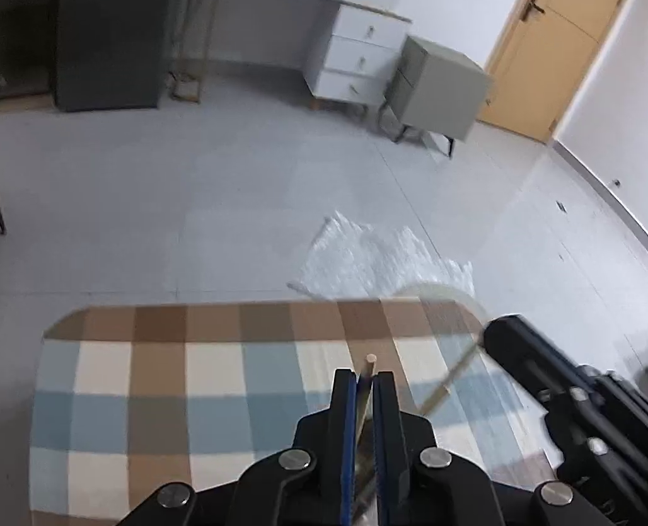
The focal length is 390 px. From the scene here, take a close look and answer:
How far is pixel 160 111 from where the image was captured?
1.458 metres

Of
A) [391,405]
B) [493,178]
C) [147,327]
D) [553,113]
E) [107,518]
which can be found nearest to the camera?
[391,405]

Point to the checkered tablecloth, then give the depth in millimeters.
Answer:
(161, 412), 335 millimeters

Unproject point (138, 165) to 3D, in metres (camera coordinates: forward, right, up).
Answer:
(1.166, -0.622, 0.330)

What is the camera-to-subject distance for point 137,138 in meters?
1.279

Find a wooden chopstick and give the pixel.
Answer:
(370,362)

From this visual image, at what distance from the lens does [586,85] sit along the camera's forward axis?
7.538 feet

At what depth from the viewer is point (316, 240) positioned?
109.0cm

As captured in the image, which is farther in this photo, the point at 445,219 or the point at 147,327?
the point at 445,219

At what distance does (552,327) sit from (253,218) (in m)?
1.003

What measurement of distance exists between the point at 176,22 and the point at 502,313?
1.715 m

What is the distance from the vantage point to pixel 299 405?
1.245ft

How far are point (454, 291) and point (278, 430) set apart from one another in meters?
0.576

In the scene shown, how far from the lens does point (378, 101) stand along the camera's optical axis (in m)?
1.760

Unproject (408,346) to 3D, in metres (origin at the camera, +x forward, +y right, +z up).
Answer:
(0.466, 0.104, -0.104)

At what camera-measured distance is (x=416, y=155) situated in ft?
5.603

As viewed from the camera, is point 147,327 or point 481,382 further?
point 481,382

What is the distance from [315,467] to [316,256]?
3.221 feet

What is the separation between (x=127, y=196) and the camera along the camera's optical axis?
1.048 m
